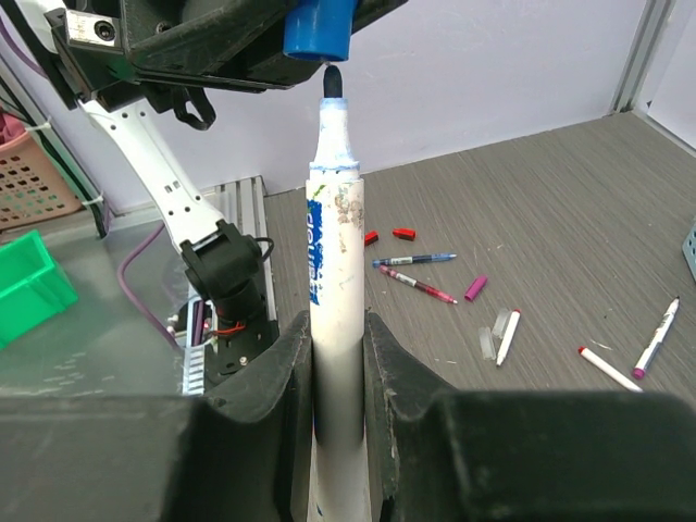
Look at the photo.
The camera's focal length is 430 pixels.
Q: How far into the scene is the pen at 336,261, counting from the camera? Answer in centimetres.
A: Depth: 10.7 cm.
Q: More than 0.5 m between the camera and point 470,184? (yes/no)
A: yes
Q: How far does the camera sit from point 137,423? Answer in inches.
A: It's 1.3 in away.
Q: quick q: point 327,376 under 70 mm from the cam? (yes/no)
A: no
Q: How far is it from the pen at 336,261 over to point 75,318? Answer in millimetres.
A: 669 mm
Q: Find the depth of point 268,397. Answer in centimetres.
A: Close to 7.4 cm.
